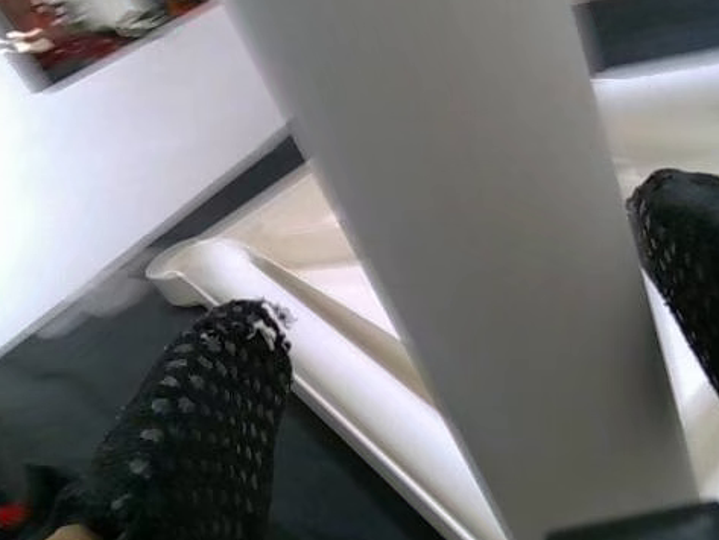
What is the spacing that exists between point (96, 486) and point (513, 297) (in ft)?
0.173

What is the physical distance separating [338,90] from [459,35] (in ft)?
0.049

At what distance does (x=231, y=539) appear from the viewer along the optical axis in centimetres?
7.3

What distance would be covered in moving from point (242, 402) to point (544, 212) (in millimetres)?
47

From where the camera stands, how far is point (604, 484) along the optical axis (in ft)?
0.293

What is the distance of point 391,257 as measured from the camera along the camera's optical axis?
0.252 ft

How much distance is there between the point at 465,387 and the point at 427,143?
0.034 m

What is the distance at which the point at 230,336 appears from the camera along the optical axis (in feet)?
0.293

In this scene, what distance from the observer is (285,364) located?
0.312 feet

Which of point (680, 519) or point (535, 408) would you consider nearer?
point (680, 519)

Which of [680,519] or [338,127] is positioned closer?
[680,519]

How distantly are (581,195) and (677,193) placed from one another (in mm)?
19

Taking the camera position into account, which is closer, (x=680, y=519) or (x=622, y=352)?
(x=680, y=519)

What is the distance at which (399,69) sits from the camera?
68mm

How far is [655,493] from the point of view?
0.092 metres

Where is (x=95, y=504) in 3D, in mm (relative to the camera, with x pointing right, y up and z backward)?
(-27, -24, -65)

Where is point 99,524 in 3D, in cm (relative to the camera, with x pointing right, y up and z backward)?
(-2.6, -2.6, -6.4)

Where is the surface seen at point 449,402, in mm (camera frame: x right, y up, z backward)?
(13, -19, -87)

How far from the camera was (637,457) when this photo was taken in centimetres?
9.0

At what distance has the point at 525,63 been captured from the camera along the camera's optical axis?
0.233 ft
